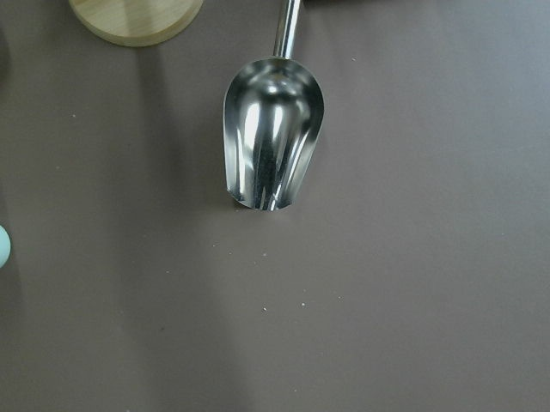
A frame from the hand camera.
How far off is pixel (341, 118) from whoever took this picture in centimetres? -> 41.9 cm
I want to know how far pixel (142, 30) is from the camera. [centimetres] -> 41.1 cm
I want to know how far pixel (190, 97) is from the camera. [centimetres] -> 41.9 cm
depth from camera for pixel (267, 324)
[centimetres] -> 40.6 cm
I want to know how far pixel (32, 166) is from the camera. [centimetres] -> 41.3 cm
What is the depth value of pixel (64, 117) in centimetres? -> 41.7 cm
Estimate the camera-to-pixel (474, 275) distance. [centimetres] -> 41.1 cm
